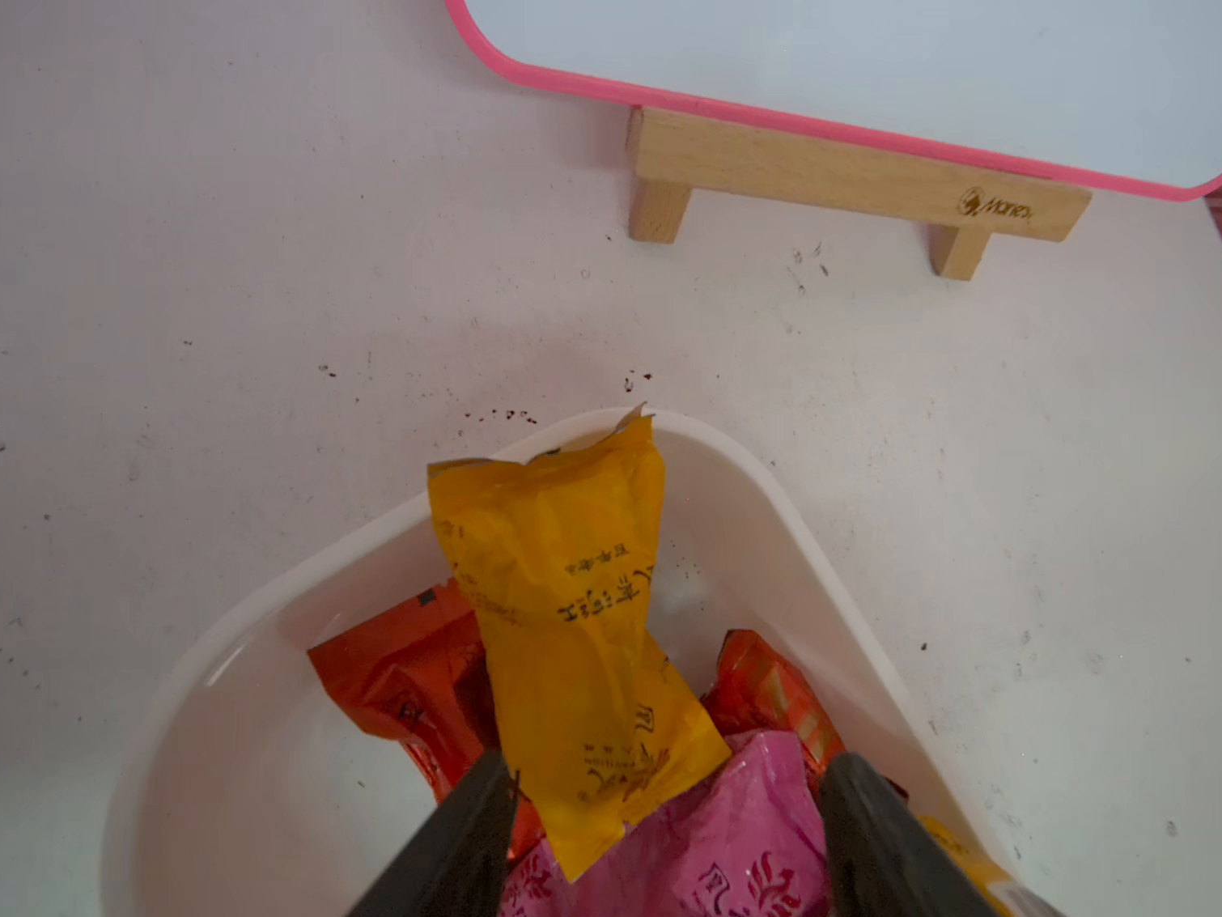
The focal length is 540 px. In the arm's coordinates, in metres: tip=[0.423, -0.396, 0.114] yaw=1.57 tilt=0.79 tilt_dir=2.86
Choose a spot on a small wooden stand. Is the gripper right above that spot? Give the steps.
Small wooden stand: pixel (854, 180)
Spot straight below the gripper: (624, 749)
Gap right in the picture ≈ 0.083 m
Gap up in the picture ≈ 0.175 m
Picture right, in the arm's axes = (cos(yaw), sin(yaw)) = (cos(1.57), sin(1.57)) = (0.001, 1.000)
Picture up, in the arm's axes = (-sin(yaw), cos(yaw)) = (-1.000, 0.001)
Move = gap right × picture right + gap up × picture up = 0.083 × (0.001, 1.000) + 0.175 × (-1.000, 0.001) = (-0.175, 0.083) m
Target = tip + move = (0.423, -0.396) + (-0.175, 0.083) = (0.248, -0.313) m
Distance to move = √((-0.175)² + 0.083²) = 0.194 m
Lined up (within 0.02 m)? 0.194 ≥ 0.02, so no
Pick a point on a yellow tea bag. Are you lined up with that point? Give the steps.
Yellow tea bag: pixel (567, 640)
Spot straight below the gripper: (624, 749)
Gap right in the picture ≈ -0.016 m
Gap up in the picture ≈ 0.023 m
Picture right, in the arm's axes = (cos(yaw), sin(yaw)) = (cos(1.57), sin(1.57)) = (0.001, 1.000)
Picture up, in the arm's axes = (-sin(yaw), cos(yaw)) = (-1.000, 0.001)
Move = gap right × picture right + gap up × picture up = -0.016 × (0.001, 1.000) + 0.023 × (-1.000, 0.001) = (-0.023, -0.016) m
Target = tip + move = (0.423, -0.396) + (-0.023, -0.016) = (0.400, -0.412) m
Distance to move = √((-0.023)² + (-0.016)²) = 0.028 m
Lined up (within 0.02 m)? 0.028 ≥ 0.02, so no
